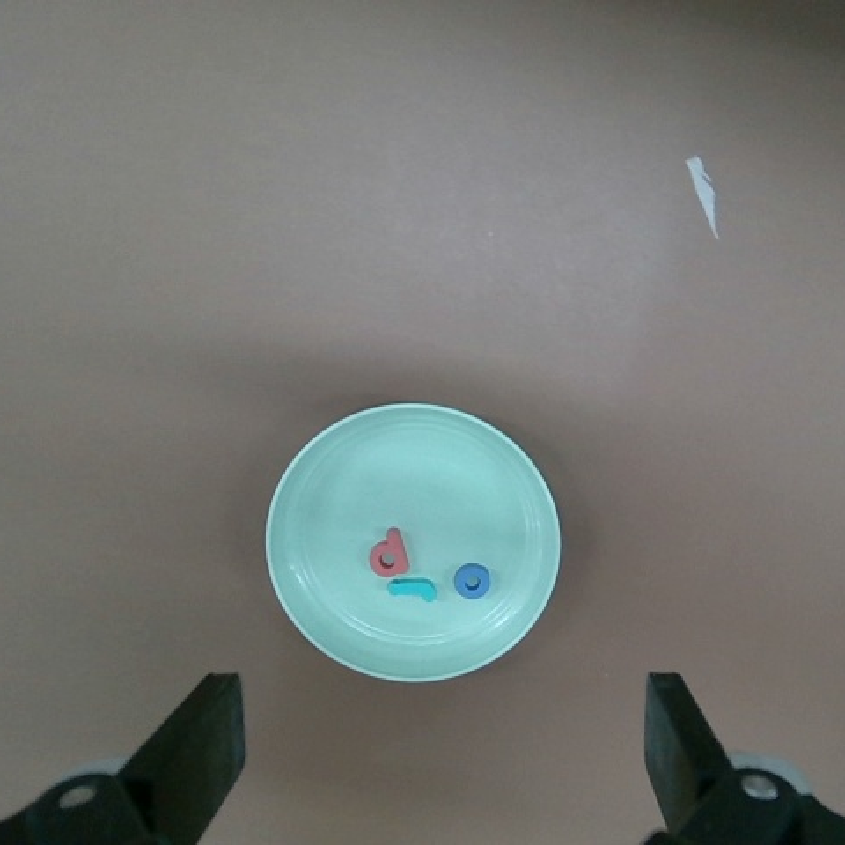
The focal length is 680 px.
1. how wide is the green plate at column 423, row 470, more than 0.3 meters? Answer in JSON.
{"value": false}
2. How far back from the lens is the green plate at column 423, row 470? (in meters) Answer in JSON.
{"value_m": 0.471}
